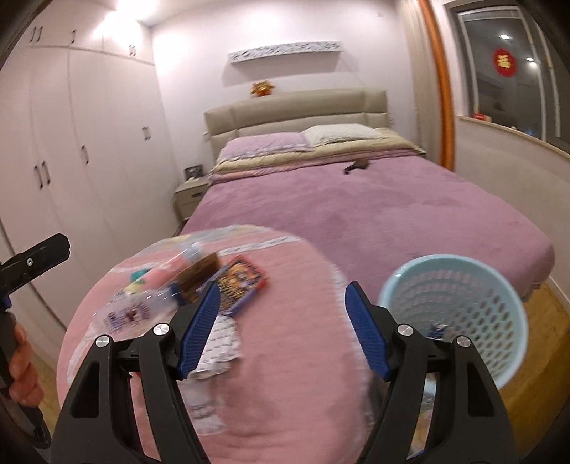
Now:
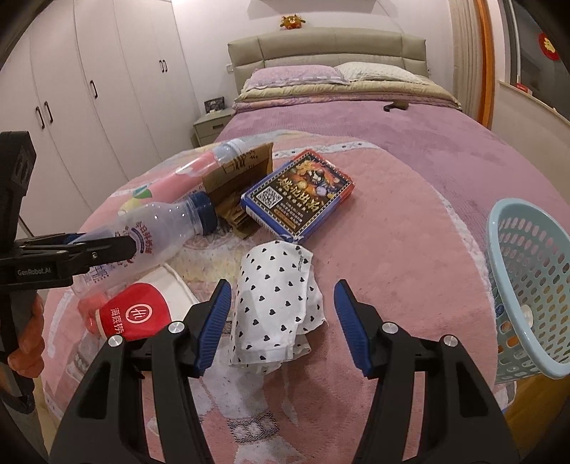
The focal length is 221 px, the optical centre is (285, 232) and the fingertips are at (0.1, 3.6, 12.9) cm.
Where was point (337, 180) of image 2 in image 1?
[256, 276]
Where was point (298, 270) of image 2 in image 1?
[226, 330]
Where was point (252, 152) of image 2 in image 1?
[205, 258]
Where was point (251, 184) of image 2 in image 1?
[205, 279]
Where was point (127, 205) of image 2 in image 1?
[129, 287]
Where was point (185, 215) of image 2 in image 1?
[167, 298]
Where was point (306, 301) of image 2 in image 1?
[230, 346]
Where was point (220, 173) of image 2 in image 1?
[187, 272]
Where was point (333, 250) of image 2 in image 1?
[251, 318]
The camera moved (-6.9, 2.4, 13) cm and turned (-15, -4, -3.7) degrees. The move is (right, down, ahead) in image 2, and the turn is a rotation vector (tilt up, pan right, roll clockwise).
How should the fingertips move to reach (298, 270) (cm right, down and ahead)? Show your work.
In image 1: (226, 330)
Lens distortion: too large to triangulate
Depth ≈ 14.2 cm
Right of the camera = (x - centre x) × depth / focal length = (298 - 285) × 14.2 / 221 = 0.8 cm
Down from the camera = (y - centre y) × depth / focal length = (270 - 232) × 14.2 / 221 = 2.4 cm
From the fingertips = (right, down, depth) - fingertips = (0.8, 2.4, 14.2) - (0.1, 3.6, 12.9) = (0.7, -1.2, 1.3) cm
Between the fingers? no
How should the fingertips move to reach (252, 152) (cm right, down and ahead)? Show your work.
In image 1: (205, 258)
Lens distortion: too large to triangulate
Depth ≈ 20.0 cm
Right of the camera ≈ -3.1 cm
Down from the camera ≈ -7.7 cm
From the fingertips = (right, down, depth) - fingertips = (-3.1, -7.7, 20.0) - (0.1, 3.6, 12.9) = (-3.2, -11.3, 7.1) cm
Between the fingers? no
